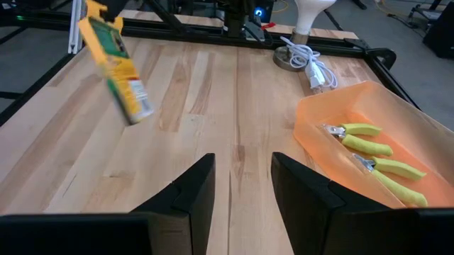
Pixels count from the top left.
what's the forward distance to the orange bin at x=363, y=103 from the fingertips along the approach axis
Measure in cm. Return JSON.
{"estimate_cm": 33}
Based on this wrist cam shot, is the orange bin left of where the TCP is now? Return JSON.
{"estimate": false}
